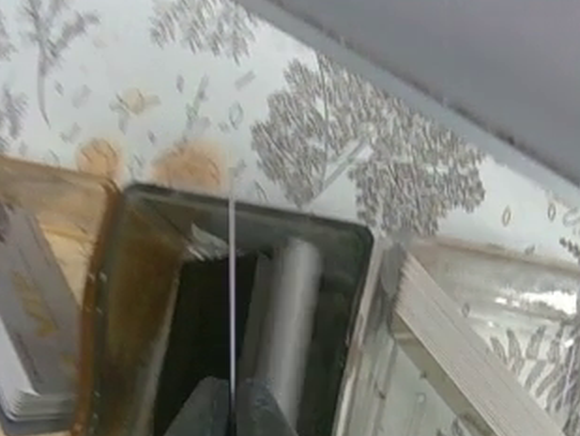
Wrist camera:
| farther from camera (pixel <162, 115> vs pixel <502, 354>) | Pixel <162, 115> |
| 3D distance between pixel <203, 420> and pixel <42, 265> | 8 inches |
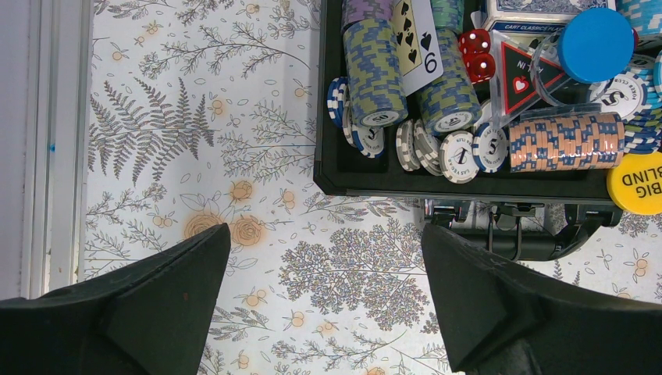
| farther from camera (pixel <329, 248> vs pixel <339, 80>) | Pixel <329, 248> |
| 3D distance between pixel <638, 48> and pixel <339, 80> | 9 inches |
